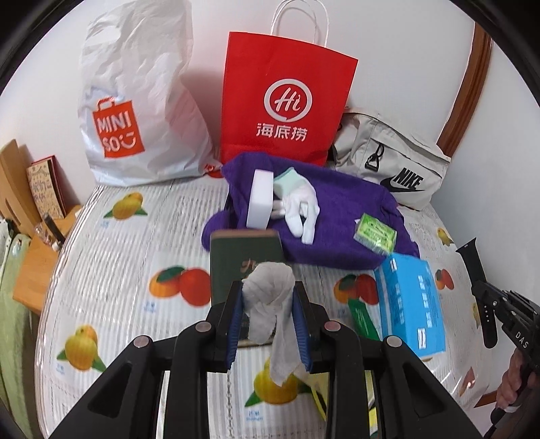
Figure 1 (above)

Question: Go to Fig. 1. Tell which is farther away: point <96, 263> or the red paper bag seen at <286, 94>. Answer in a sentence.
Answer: Measured from the camera, the farther of point <96, 263> and the red paper bag seen at <286, 94> is the red paper bag seen at <286, 94>.

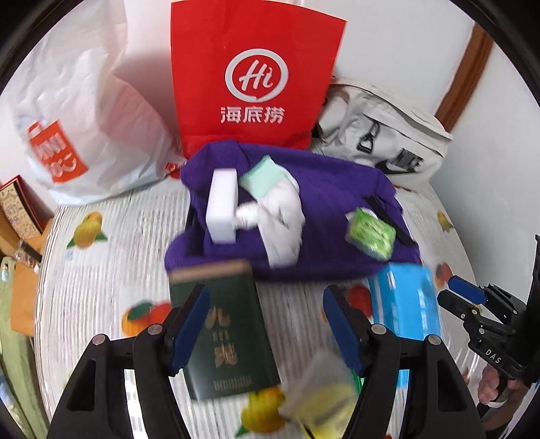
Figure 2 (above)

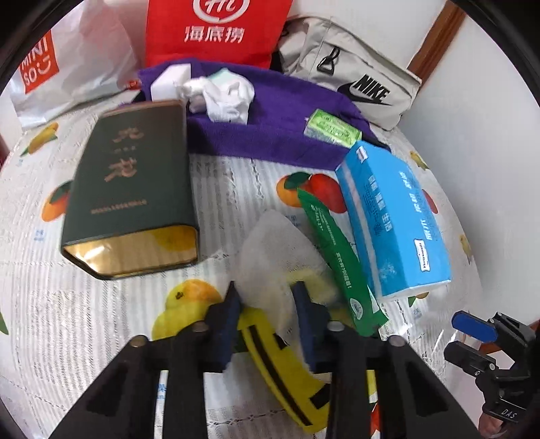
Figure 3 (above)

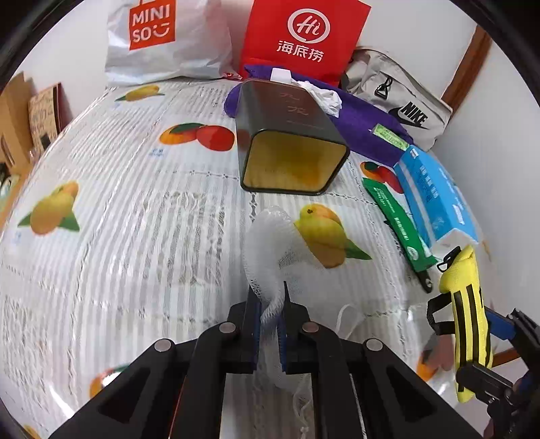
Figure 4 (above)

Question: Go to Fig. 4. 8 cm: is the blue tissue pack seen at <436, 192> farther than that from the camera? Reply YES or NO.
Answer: YES

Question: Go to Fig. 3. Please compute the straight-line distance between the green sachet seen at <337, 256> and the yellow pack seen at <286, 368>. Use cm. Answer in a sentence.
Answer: The 3D distance between the green sachet seen at <337, 256> and the yellow pack seen at <286, 368> comes to 8.2 cm.

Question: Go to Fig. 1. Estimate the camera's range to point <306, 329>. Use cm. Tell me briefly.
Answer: The depth of point <306, 329> is 7.3 cm.

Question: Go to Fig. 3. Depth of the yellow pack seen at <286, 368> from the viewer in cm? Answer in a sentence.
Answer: The estimated depth of the yellow pack seen at <286, 368> from the camera is 10.4 cm.

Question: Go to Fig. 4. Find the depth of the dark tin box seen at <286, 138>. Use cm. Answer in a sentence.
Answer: From the look of it, the dark tin box seen at <286, 138> is 13.1 cm from the camera.

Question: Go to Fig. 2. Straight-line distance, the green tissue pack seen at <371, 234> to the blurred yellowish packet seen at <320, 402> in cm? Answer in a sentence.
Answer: distance from the green tissue pack seen at <371, 234> to the blurred yellowish packet seen at <320, 402> is roughly 22.8 cm

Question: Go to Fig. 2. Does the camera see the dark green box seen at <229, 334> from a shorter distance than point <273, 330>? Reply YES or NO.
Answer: YES

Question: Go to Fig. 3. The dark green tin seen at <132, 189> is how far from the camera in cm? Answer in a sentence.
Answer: Along the camera's viewing axis, the dark green tin seen at <132, 189> is 8.5 cm out.

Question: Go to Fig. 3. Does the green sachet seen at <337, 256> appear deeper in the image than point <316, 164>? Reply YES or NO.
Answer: NO

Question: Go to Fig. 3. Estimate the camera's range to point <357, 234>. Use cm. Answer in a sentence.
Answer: Seen from the camera, point <357, 234> lies at a depth of 19.0 cm.

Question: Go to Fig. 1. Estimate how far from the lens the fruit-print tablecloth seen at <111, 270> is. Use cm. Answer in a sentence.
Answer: Relative to the camera, the fruit-print tablecloth seen at <111, 270> sits at a depth of 22.6 cm.

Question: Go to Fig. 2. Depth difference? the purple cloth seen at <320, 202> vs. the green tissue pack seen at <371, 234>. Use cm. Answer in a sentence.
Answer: Taking the green tissue pack seen at <371, 234> as the reference, the purple cloth seen at <320, 202> is farther away by 4.8 cm.

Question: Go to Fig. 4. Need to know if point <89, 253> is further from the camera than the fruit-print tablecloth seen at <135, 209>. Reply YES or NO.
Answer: NO

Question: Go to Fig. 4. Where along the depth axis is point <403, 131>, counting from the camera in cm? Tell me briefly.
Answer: Along the camera's viewing axis, point <403, 131> is 33.2 cm out.

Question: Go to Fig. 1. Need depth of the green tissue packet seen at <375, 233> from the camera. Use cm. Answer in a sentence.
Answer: The green tissue packet seen at <375, 233> has a depth from the camera of 31.7 cm.

